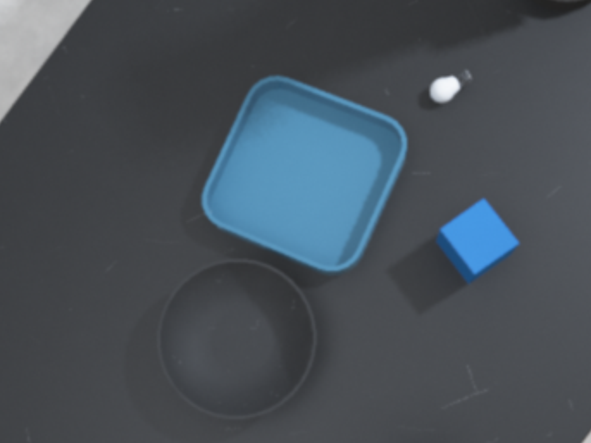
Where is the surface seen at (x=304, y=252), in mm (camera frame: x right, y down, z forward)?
(10, 38, 1147)

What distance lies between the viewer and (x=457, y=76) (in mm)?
1159

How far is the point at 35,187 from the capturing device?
1201mm

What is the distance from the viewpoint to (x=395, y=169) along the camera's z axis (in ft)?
3.700

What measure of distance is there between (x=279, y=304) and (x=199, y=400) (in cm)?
15.1

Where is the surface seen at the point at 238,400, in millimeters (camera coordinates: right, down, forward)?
(-67, 212, 1099)

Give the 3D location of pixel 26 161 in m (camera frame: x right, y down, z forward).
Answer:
(-0.350, -0.079, 1.209)

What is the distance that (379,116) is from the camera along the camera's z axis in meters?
1.144

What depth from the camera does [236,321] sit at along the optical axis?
44.70 inches

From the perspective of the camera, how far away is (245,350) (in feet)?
3.696

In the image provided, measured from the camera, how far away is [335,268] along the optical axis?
110.9cm

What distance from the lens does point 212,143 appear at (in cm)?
119.1

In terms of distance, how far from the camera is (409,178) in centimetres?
115.8

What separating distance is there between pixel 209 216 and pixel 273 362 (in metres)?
0.193
